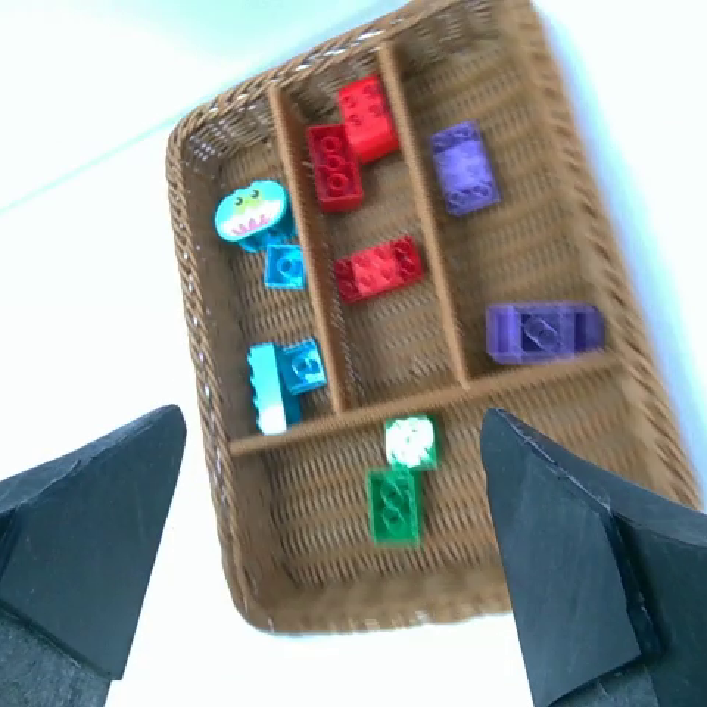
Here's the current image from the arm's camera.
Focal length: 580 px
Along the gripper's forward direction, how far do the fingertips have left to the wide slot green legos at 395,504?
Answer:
The wide slot green legos at 395,504 is 8.9cm ahead.
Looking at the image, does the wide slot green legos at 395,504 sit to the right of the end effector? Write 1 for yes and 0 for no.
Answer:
1
